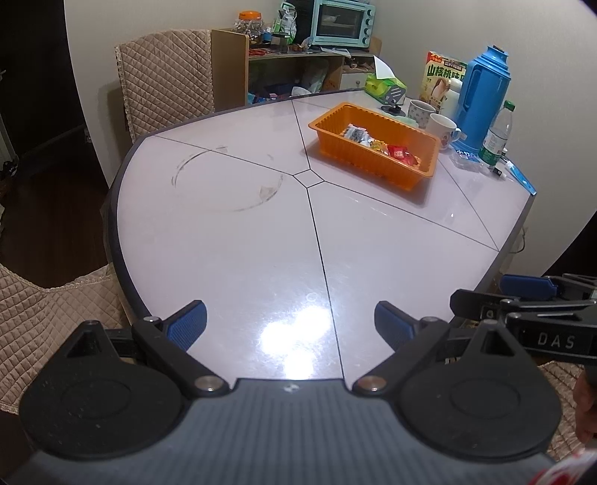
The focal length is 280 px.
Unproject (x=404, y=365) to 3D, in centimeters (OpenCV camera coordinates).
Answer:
(3.1, 3.5, 6.5)

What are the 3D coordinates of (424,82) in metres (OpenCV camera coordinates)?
(0.474, -0.540, 0.789)

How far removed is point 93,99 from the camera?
40.00 inches

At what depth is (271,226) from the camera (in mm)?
445

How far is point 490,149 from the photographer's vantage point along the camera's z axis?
59.0 centimetres

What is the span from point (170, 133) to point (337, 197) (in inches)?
17.77

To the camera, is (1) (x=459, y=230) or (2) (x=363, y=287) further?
(1) (x=459, y=230)

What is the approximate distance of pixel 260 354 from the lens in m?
0.309

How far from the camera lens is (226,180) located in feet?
1.684

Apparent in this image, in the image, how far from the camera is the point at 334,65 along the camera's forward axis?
1.342m

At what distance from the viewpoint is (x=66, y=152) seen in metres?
1.834

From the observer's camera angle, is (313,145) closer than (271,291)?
No

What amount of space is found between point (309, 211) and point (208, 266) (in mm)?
195

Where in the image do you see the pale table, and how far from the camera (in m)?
(242, 238), 0.423 m

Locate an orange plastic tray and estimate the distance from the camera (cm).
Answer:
[411, 173], 50.1 cm

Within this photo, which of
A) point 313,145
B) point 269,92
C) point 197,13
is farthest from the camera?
point 269,92

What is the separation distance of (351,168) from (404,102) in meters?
0.602

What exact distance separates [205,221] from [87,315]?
0.530 meters

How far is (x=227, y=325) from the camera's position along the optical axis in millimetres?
330
